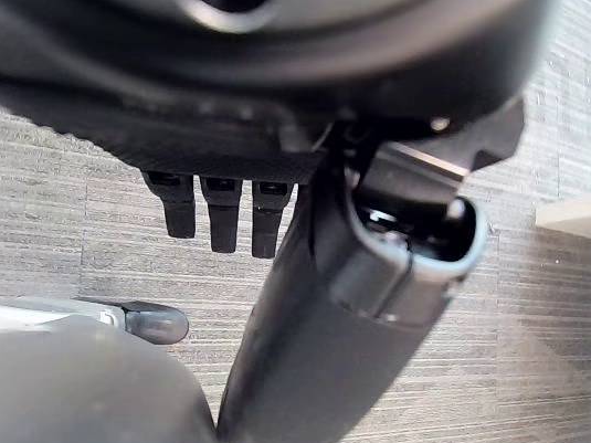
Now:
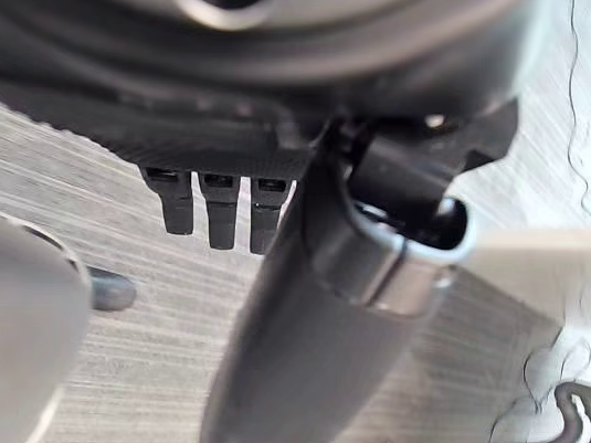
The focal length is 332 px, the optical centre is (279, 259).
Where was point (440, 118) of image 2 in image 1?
on the gripper
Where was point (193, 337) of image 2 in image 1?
hidden
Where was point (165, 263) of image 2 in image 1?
hidden
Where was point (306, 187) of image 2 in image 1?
on the gripper
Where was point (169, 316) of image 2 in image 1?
hidden
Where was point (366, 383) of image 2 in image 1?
on the gripper
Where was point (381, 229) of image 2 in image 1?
moved
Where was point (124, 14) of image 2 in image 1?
on the gripper
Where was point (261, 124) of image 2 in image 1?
on the gripper
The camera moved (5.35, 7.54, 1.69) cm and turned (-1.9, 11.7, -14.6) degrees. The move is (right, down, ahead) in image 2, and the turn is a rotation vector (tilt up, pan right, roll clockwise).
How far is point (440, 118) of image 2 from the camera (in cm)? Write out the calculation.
Match in image 1: it moves with the camera, so can't triangulate
Estimated depth ≈ 5.7 cm
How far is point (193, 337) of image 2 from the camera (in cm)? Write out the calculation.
Match in image 1: hidden, so can't triangulate
Estimated depth ≈ 65.7 cm
